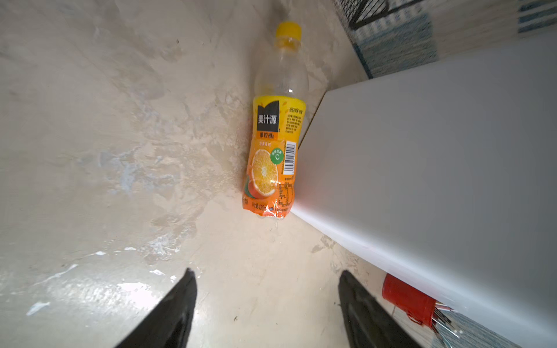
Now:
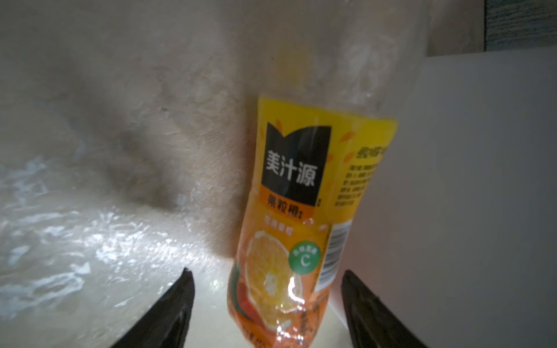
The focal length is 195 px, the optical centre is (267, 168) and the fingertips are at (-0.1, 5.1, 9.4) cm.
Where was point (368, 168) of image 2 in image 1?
[295, 117]
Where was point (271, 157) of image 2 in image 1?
[260, 117]
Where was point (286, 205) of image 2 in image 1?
[267, 134]
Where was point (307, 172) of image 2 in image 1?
[273, 118]
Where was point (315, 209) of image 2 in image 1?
[278, 133]
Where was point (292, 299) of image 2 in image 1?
[274, 176]
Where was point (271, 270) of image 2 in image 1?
[263, 164]
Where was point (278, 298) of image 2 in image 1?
[267, 177]
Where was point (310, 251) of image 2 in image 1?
[278, 152]
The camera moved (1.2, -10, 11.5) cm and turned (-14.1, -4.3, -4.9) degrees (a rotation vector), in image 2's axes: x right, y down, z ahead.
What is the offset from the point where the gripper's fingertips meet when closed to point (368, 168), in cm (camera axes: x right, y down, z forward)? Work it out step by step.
Same point in image 1: (295, 117)
Lens distortion: small, but non-square pixels can throw off triangulation
Depth by eye ≈ 7.7 cm
Right of the camera = (x - centre x) × depth / focal length = (368 - 267) × 7.7 / 195 = 4.0 cm
Down from the camera = (y - centre y) × depth / focal length = (168 - 168) × 7.7 / 195 = 0.0 cm
From the fingertips = (right, down, depth) - fingertips = (4.0, 0.0, 7.7) - (-0.1, 5.1, 9.4) = (4.1, -5.1, -1.7) cm
Is that point where the fingertips would close? no
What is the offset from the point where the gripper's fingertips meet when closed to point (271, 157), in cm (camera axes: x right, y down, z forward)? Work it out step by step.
Same point in image 1: (260, 117)
Lens distortion: small, but non-square pixels can throw off triangulation
Depth by eye ≈ 8.2 cm
Right of the camera = (x - centre x) × depth / focal length = (271 - 267) × 8.2 / 195 = 0.2 cm
Down from the camera = (y - centre y) × depth / focal length = (157 - 168) × 8.2 / 195 = -0.5 cm
From the fingertips = (right, down, depth) - fingertips = (0.2, -0.5, 8.2) - (-0.1, 5.1, 9.4) = (0.3, -5.6, -1.2) cm
Is that point where the fingertips would close? no
